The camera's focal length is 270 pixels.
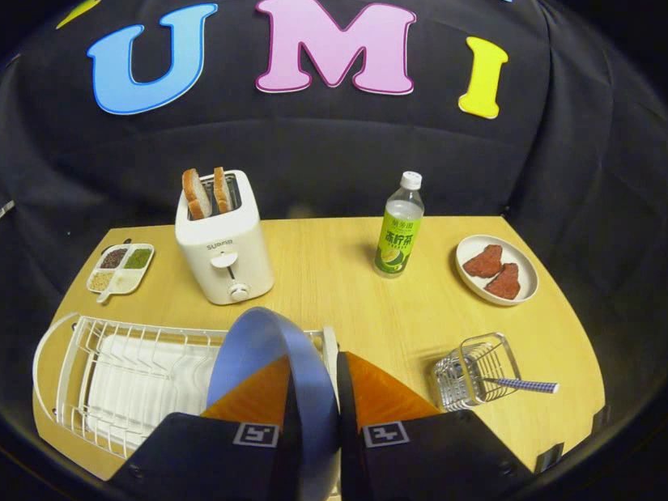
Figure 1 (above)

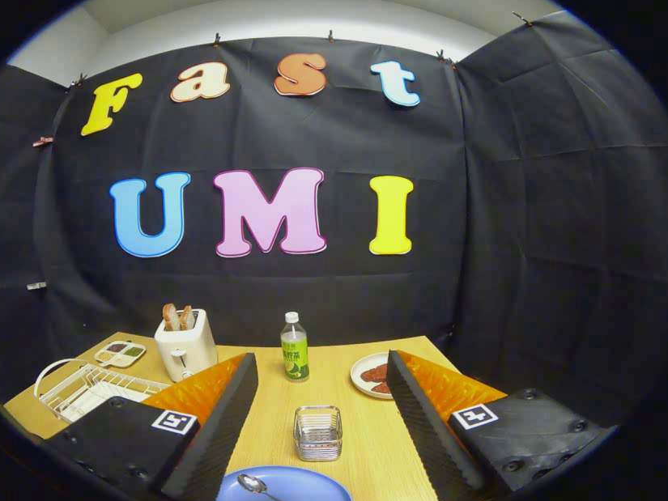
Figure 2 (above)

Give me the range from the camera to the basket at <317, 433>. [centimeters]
Looking through the camera, the basket at <317, 433> is about 38.1 centimetres away.
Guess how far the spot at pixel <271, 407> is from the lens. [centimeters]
Looking through the camera, the spot at pixel <271, 407> is about 47.5 centimetres away.
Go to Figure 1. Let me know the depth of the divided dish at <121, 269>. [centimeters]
The divided dish at <121, 269> appears at a camera distance of 42.6 centimetres.
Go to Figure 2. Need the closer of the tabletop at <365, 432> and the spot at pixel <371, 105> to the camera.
The nearer to the camera, of the tabletop at <365, 432> and the spot at pixel <371, 105>, is the tabletop at <365, 432>.
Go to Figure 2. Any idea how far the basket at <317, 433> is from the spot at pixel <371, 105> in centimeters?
A string stretched from the basket at <317, 433> to the spot at pixel <371, 105> would measure 111.0 centimetres.
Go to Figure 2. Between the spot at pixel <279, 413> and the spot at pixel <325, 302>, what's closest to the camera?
Between the spot at pixel <325, 302> and the spot at pixel <279, 413>, the nearer to the camera turns out to be the spot at pixel <279, 413>.
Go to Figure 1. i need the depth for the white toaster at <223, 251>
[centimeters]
Relative to the camera, the white toaster at <223, 251> sits at a depth of 33.1 centimetres.
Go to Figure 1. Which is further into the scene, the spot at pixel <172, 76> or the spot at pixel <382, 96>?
Comparing the spot at pixel <172, 76> with the spot at pixel <382, 96>, the object at greater depth is the spot at pixel <382, 96>.
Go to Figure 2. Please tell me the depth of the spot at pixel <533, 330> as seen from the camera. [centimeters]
The distance from the camera to the spot at pixel <533, 330> is 66.1 centimetres.
